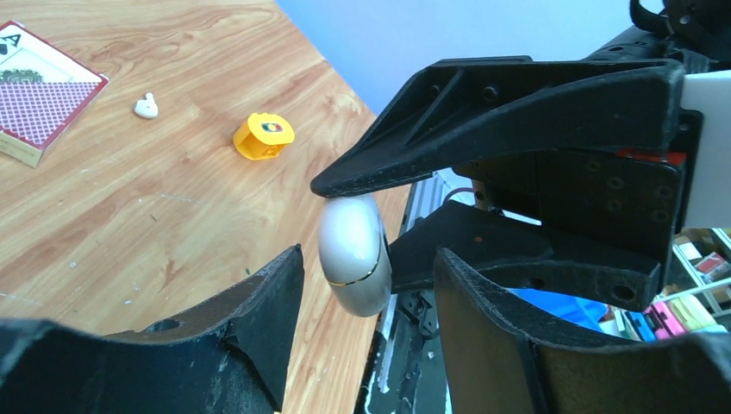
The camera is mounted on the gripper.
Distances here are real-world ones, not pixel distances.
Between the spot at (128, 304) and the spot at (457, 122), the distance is 243 millimetres.
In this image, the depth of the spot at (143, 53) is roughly 364 millimetres.
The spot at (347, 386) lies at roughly 350 millimetres from the camera.
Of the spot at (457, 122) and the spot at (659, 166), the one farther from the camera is the spot at (457, 122).
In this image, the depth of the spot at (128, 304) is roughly 248 millimetres.
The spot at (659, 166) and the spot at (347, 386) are 315 millimetres apart.
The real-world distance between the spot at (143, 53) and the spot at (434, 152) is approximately 366 millimetres.
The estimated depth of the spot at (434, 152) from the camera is 132 millimetres.
